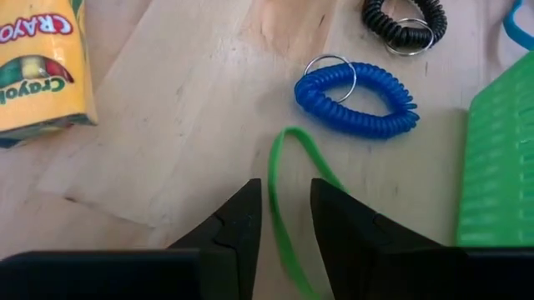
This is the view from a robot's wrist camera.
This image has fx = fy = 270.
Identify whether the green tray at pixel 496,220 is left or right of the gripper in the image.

The answer is right.

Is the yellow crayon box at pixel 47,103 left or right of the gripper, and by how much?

3 in left, roughly.

